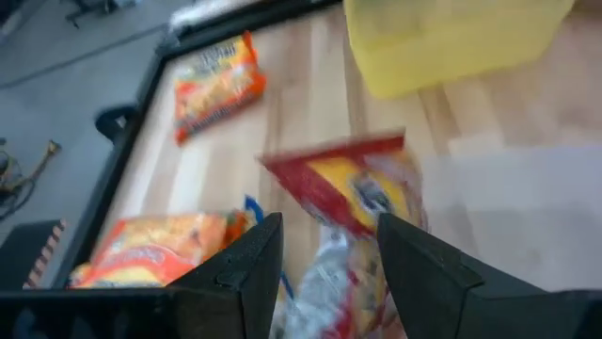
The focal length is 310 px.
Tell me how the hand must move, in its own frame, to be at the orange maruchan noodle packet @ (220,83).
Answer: 12.1 cm to the left; 2.9 cm up; 31.9 cm forward
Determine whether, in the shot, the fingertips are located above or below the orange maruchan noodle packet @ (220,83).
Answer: below
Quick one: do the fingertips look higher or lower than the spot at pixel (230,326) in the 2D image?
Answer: higher
